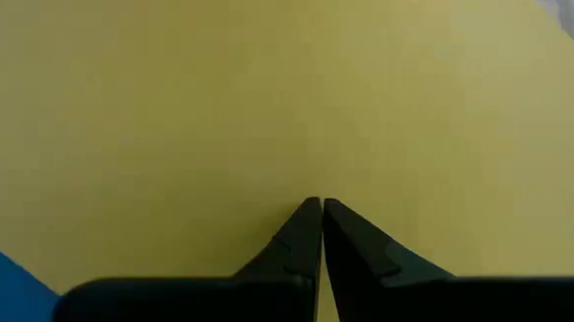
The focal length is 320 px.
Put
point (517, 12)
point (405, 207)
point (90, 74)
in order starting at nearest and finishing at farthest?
point (90, 74) < point (405, 207) < point (517, 12)

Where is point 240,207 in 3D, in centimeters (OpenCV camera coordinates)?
(-1.5, 1.5, 10.4)

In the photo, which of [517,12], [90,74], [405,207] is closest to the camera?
[90,74]

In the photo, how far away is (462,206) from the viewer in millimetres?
130

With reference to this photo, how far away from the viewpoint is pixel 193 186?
0.328ft

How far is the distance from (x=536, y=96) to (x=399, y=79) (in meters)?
0.08

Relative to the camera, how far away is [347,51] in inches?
4.81

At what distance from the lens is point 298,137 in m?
0.11

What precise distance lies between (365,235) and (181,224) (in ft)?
0.18

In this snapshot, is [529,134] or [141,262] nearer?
[141,262]

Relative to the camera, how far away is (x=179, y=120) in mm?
100

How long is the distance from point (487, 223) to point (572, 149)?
0.07 metres

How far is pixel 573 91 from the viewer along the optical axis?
0.16 meters

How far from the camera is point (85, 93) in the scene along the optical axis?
0.09 metres

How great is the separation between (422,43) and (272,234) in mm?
100

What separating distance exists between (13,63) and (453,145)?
0.502 ft

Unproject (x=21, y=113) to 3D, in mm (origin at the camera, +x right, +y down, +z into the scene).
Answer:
(-73, -13, 89)

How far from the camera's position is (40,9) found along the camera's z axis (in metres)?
0.09

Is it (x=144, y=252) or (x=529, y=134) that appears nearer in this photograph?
(x=144, y=252)

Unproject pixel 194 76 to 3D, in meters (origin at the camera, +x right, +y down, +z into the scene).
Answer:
(-0.030, -0.027, 0.103)

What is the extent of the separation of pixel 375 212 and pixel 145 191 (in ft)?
0.26

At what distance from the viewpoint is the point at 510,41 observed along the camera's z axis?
0.15 metres
